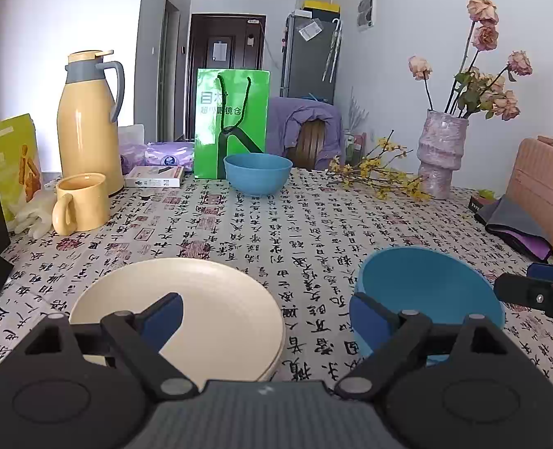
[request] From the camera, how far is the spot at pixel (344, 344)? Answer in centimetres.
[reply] The spot at pixel (344, 344) sits about 30.0 cm away.
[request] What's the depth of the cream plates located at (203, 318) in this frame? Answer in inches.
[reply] I'd estimate 12.3 in.
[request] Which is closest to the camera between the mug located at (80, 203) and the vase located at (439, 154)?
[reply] The mug sits closer.
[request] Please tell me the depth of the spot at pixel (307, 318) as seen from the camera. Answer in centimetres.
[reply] Close to 33.5 cm.
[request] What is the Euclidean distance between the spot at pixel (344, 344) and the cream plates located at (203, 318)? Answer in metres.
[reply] They're about 0.152 m apart.
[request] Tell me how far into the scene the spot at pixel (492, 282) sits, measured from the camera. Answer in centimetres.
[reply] The spot at pixel (492, 282) sits about 41.9 cm away.
